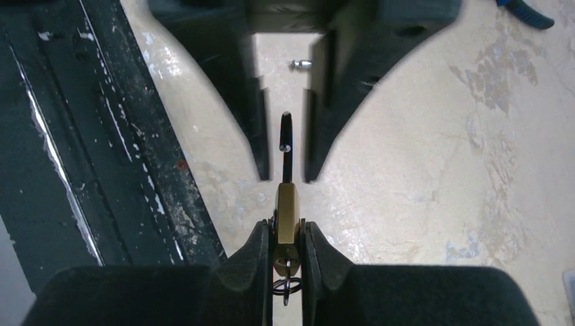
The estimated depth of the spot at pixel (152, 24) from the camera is 29.0 centimeters.
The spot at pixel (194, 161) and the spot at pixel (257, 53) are 13.5 centimeters apart.
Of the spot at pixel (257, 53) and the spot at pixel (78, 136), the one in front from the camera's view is the spot at pixel (78, 136).
